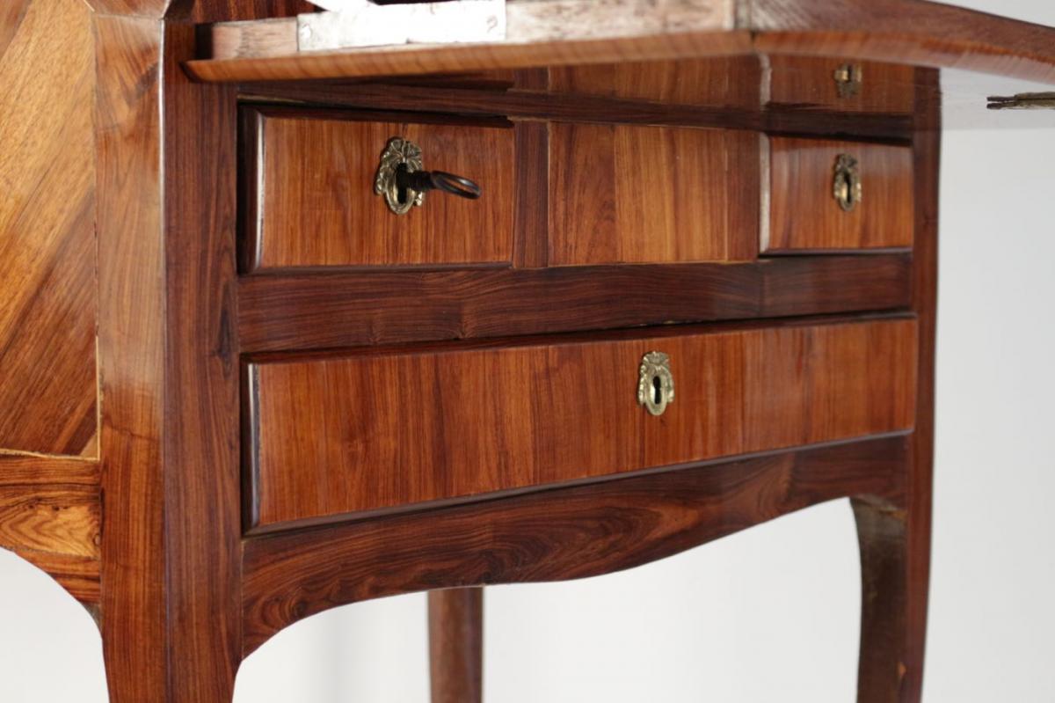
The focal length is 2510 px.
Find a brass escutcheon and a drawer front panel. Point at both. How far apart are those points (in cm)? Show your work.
Brass escutcheon: pixel (389, 170), depth ≈ 159.6 cm
Drawer front panel: pixel (557, 413), depth ≈ 170.8 cm
Offset across the image ≈ 19.1 cm
Depth offset = 170.8 - 159.6 = 11.2 cm
Distance = √(offset across the image² + depth offset²) = √(19.1² + 11.2²) = 22.1 cm
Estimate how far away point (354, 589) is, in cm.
161.8
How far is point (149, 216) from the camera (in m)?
1.488
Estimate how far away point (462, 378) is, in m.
1.645
